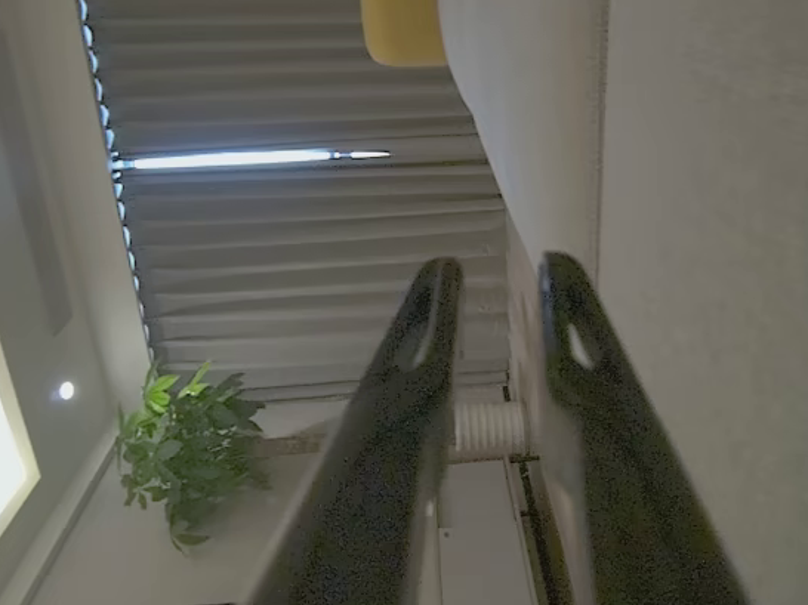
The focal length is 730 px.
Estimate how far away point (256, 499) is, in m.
3.508
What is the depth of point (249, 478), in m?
3.531
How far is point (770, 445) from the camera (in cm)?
20.8
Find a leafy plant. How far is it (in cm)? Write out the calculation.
Position in the image: (190, 432)
Edges: (188, 378), (197, 544)
Span in pixels = sqrt((197 - 188)**2 + (544 - 378)**2) = 166 px
Actual span ~ 75.0 cm
Distance = focal length * actual span / span in pixels = 730 * 75.0 / 166 = 329.8 cm
